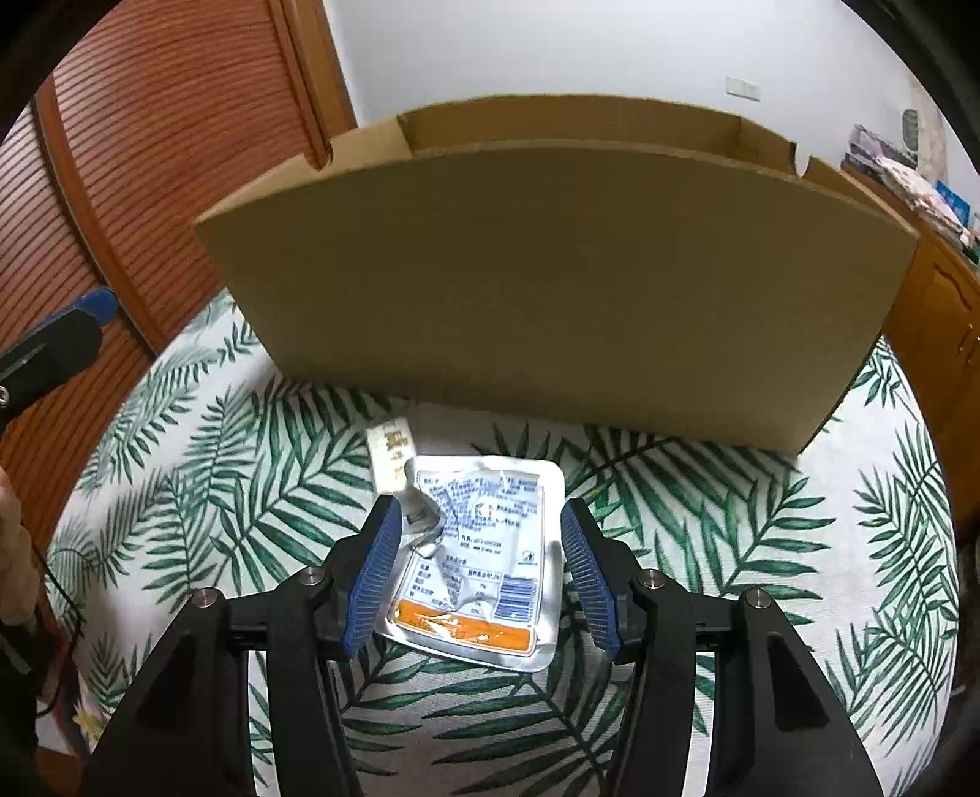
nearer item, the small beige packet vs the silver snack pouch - The silver snack pouch
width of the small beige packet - 2 centimetres
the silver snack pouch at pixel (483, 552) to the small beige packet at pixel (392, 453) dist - 6 centimetres
